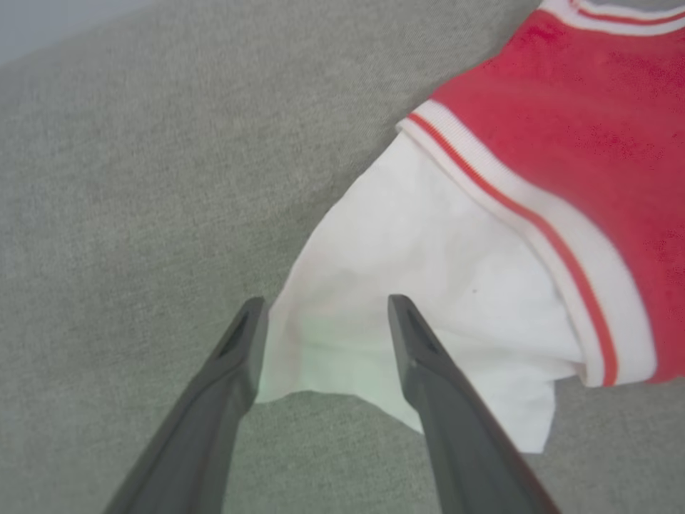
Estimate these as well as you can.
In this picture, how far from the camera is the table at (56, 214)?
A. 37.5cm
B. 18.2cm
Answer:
B.
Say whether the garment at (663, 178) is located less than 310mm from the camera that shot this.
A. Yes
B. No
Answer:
A.
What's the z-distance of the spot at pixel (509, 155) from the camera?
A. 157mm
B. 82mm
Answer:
A.
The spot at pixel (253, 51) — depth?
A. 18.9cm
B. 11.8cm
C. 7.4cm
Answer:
A.
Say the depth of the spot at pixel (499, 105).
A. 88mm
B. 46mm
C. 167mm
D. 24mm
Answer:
C.
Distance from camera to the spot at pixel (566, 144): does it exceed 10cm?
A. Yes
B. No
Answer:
A.
